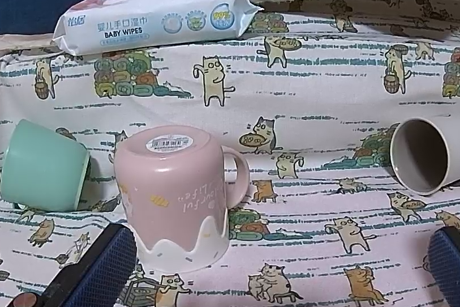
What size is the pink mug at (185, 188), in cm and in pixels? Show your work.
Real size ~ 11.3 cm
Edge pixels: (169, 125), (207, 267)
Size in the image = sqrt((207 - 169)**2 + (267 - 125)**2) = 147 px
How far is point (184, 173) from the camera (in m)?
0.219
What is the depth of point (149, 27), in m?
0.315
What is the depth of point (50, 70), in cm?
32.2
